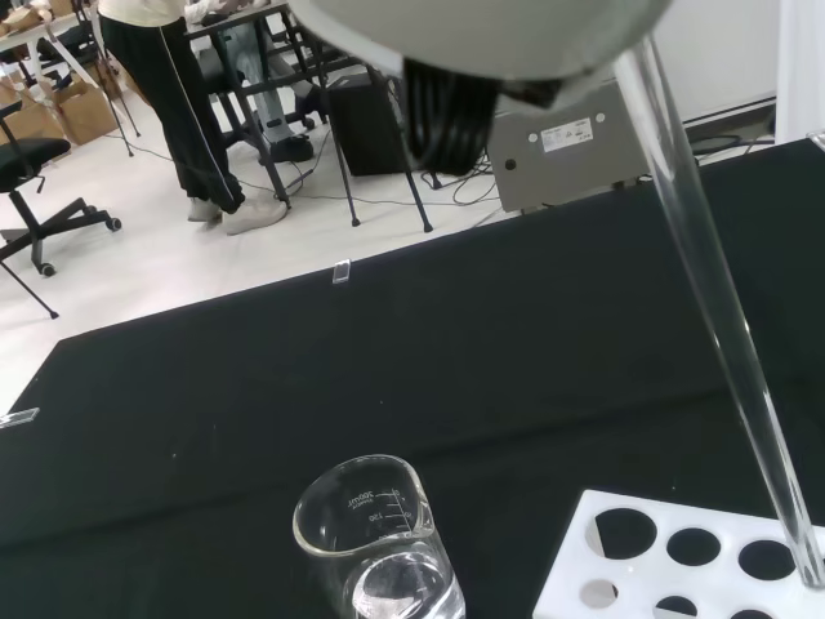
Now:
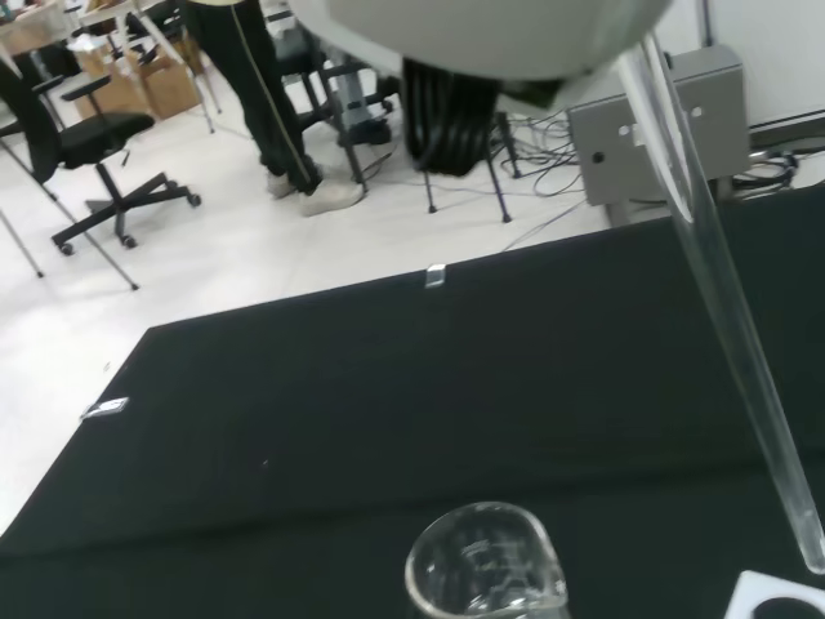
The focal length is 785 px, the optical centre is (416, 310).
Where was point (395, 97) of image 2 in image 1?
[315, 114]
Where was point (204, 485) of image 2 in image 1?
[115, 481]
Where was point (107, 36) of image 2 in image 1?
[19, 63]
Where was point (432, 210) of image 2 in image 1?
[355, 223]
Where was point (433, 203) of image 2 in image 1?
[356, 216]
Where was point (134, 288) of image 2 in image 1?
[53, 316]
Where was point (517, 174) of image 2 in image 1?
[437, 185]
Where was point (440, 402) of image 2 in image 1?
[342, 387]
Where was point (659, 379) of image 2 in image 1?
[539, 350]
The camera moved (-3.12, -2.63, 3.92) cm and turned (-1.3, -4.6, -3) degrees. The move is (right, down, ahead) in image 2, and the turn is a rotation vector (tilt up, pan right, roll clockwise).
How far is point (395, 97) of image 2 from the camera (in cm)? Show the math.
Match in image 1: (315, 114)
Lens distortion: small
Corrected for the turn = (315, 114) rotated by (1.3, 4.6, 3) degrees = (389, 93)
Shift in x = 389 - 395 = -6 px, too small to triangulate
Depth by eye ≈ 380.9 cm
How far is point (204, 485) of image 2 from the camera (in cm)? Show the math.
Match in image 1: (115, 481)
Lens distortion: small
Corrected for the turn = (115, 481) rotated by (1.3, 4.6, 3) degrees = (179, 444)
Shift in y = 444 - 485 = -41 px
Pixels from centre = 444 - 310 = 134 px
Depth = (focal length * move down - pixels from centre * move ahead) / shift = (785 * (-2.63) - 134 * 3.92) / (-41) = (-2064.55 - 525.28) / (-41) = -2589.83 / (-41) = 63.2 cm
